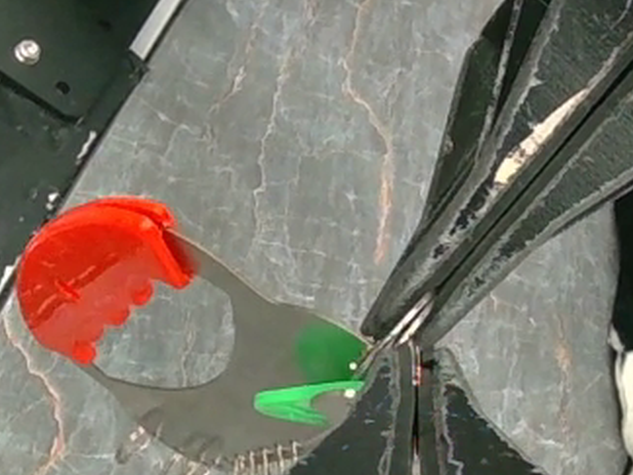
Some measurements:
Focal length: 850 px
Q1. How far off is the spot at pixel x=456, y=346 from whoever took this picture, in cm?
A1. 51.9 cm

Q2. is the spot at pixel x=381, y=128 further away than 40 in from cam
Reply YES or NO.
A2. NO

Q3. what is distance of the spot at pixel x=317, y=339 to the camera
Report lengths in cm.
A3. 17.3 cm

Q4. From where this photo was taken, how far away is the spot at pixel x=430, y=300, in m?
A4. 0.159 m

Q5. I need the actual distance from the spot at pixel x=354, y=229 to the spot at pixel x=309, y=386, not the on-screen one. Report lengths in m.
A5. 0.318 m

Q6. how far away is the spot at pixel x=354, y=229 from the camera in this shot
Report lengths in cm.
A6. 49.2 cm

